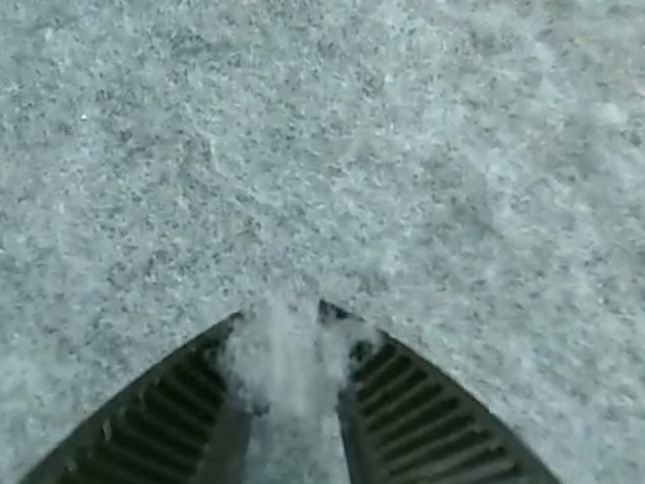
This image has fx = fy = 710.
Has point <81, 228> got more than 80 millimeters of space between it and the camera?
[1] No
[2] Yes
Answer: 2
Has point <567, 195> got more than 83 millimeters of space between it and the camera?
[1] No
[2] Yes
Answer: 2
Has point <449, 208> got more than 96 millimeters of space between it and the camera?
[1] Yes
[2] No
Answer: 1
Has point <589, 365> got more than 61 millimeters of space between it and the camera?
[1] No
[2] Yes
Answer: 2
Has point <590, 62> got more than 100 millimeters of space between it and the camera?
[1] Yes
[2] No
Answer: 1
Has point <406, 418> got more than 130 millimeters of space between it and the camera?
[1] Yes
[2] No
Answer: 2
